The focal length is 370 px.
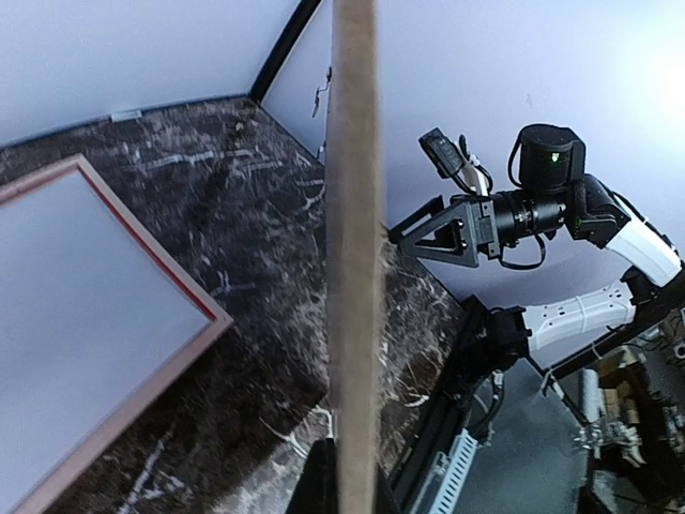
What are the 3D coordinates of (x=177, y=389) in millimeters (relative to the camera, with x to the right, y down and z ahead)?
(-170, 142, 359)

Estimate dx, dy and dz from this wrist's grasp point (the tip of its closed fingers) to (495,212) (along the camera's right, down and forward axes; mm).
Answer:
(171, -103, 274)

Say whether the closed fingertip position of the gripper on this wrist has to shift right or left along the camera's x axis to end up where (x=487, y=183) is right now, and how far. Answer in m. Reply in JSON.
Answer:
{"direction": "right", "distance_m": 0.165}

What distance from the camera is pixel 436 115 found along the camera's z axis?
0.695m

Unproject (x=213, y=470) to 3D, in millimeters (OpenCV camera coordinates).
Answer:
(-124, 220, 325)

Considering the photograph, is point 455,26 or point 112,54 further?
point 455,26

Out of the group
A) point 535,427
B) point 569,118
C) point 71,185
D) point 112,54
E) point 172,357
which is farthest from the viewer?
point 535,427

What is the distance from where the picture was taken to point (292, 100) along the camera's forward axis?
84.6 cm

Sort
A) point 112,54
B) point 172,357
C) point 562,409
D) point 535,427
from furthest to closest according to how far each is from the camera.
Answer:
point 562,409 → point 535,427 → point 112,54 → point 172,357

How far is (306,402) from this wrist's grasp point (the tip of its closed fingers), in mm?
368

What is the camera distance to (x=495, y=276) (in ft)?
2.518

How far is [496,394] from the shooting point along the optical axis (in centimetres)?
61.5

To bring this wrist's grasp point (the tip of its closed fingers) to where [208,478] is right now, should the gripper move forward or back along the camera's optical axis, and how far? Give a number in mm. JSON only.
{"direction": "forward", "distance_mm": 224}

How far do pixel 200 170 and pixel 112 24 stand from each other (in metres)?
0.290

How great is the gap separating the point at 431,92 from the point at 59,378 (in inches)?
30.33

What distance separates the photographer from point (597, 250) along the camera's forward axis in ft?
2.040

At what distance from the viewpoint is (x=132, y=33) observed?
1.484 ft

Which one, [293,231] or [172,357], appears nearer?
[172,357]

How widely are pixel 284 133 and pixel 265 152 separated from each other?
0.111m

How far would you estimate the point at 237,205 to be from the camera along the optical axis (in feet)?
1.892

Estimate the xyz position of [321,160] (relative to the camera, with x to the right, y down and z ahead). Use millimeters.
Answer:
(-27, -233, 850)

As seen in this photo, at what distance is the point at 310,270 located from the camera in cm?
57.9

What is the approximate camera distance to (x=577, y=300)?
0.505m

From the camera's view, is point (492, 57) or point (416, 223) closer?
point (416, 223)

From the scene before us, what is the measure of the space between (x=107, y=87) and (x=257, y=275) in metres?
0.419

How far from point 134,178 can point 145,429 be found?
0.360 metres

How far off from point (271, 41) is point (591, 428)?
4.080 ft
